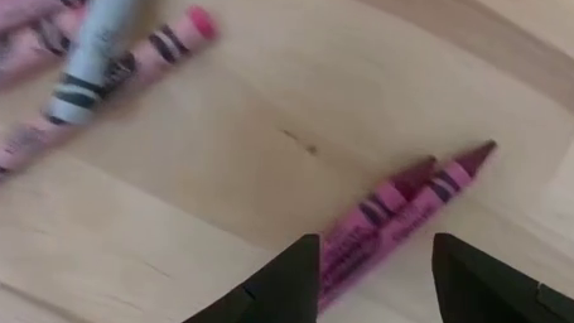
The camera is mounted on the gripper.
The magenta crayon located at 454,176 sits, compared with the pinkish-red crayon located at 367,217, to the right in the photo.
best vertical move in the frame to get away from the magenta crayon located at 454,176: down
